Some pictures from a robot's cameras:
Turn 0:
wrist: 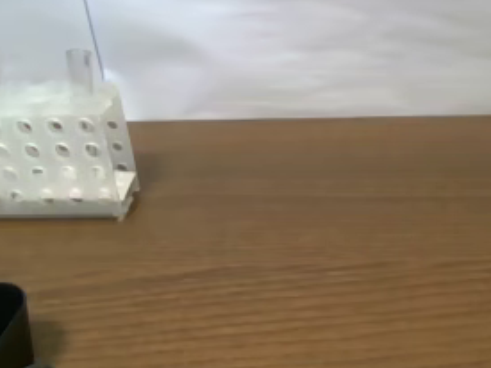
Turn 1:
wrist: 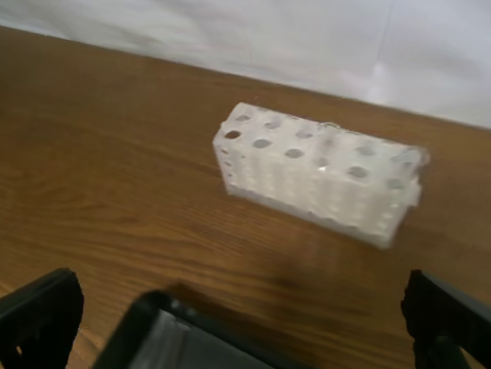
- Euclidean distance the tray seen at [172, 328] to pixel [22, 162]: 331 millimeters
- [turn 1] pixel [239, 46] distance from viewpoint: 462 millimeters
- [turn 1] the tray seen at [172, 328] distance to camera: 302 millimeters
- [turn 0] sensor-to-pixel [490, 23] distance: 561 millimeters
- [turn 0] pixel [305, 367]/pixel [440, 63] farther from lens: Pixel [440, 63]
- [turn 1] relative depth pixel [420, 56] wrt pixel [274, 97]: -103 millimeters
